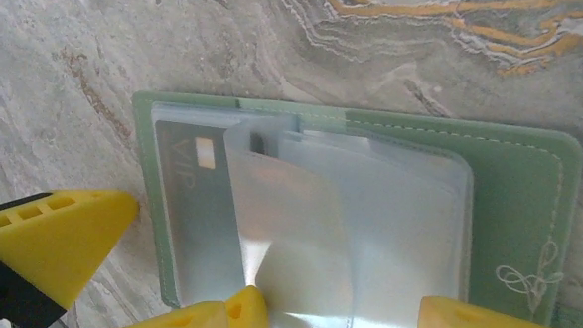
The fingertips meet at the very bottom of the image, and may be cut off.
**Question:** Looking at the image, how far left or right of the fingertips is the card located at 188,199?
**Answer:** 5.2 centimetres left.

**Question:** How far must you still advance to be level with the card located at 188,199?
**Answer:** 6.3 centimetres.

